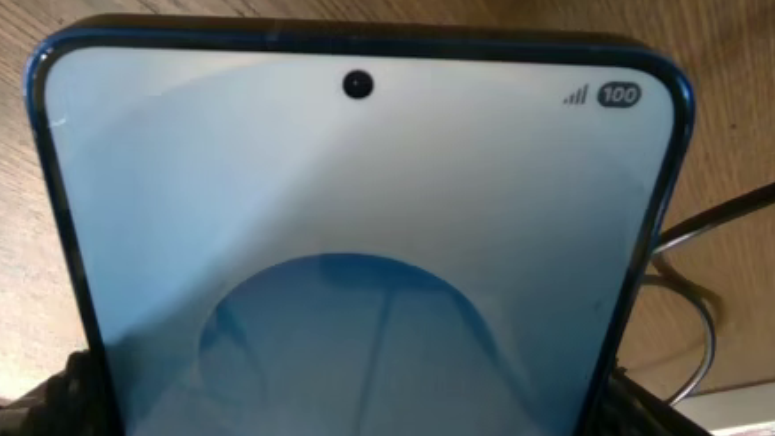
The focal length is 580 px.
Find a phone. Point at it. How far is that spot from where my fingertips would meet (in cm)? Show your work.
Where the fingertips would meet: pixel (355, 393), depth ≈ 9.5 cm
Phone: pixel (357, 195), depth ≈ 7.0 cm
Ahead = object depth − fingertip depth = 7.0 − 9.5 = -2.5 cm
Right of the fingertips ≈ 0.0 cm
Down from the fingertips ≈ -3.3 cm
Total distance = √(ahead² + right² + down²) = √((-2.5)² + 0.0² + (-3.3)²) = 4.1 cm
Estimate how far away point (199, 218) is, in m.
0.072
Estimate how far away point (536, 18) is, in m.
0.134
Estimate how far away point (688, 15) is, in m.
0.135
